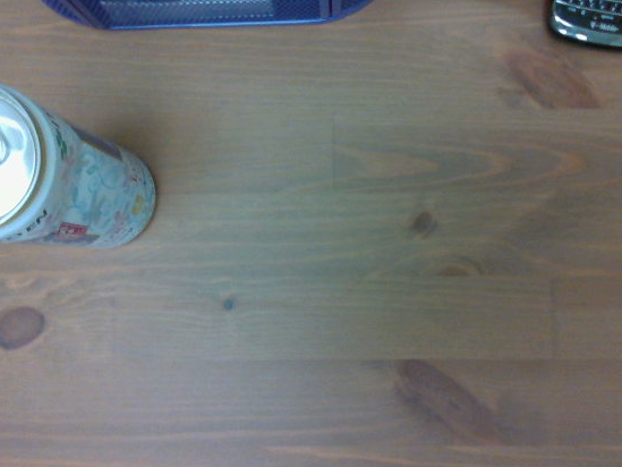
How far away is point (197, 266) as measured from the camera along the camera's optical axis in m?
0.377

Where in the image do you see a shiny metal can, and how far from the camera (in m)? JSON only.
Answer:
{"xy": [27, 172], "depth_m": 0.246}

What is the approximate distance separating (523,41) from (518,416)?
0.201 metres

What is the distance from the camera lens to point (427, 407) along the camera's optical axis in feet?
1.188

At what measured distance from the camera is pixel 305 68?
382mm

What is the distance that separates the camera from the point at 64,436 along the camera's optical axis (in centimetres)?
37.3

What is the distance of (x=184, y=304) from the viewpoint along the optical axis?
0.375m

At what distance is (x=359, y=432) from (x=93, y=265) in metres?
0.169

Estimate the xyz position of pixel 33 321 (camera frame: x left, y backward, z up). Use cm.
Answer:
(15.0, -37.8, -4.7)

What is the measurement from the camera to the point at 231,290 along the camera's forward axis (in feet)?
1.229

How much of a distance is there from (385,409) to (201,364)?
0.331ft

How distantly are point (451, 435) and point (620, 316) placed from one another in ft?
0.355

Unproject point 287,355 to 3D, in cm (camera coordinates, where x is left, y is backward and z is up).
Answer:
(1.3, -36.9, -6.5)

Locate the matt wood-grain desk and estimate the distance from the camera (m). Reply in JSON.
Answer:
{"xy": [412, 293], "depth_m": 0.368}

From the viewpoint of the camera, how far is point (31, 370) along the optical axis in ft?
1.235

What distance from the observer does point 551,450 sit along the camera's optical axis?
0.357 metres
